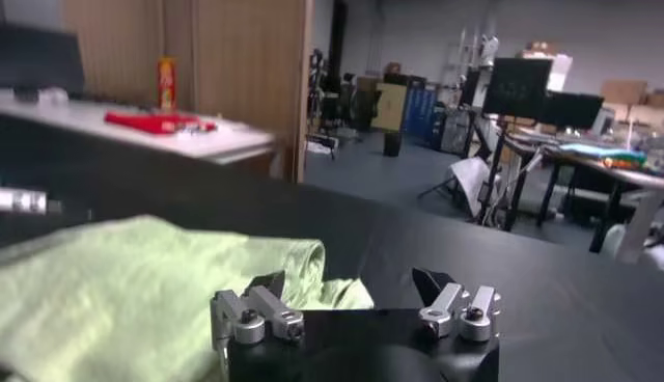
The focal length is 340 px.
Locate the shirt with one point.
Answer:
[135,275]

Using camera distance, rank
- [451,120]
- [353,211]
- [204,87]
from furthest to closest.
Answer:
[451,120] > [204,87] > [353,211]

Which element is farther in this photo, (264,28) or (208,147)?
(264,28)

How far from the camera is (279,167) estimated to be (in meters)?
1.33

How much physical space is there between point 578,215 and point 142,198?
390.9 cm

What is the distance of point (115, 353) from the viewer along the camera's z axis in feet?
0.72

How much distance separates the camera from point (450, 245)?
476 mm

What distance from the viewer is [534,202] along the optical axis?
11.272ft

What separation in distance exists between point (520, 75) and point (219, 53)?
1607 millimetres

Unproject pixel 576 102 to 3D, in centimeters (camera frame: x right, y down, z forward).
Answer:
(239.5, -93.2, 333.7)

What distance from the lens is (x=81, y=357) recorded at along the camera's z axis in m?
0.22

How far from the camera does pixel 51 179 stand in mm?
542

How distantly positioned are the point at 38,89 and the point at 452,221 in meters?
1.53

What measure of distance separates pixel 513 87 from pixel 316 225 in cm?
190.5

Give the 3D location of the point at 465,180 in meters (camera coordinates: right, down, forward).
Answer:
(1.182, -0.150, 3.062)

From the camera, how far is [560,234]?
287.6 centimetres

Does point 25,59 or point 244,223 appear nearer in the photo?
point 244,223

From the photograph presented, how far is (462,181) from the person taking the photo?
3.03 m
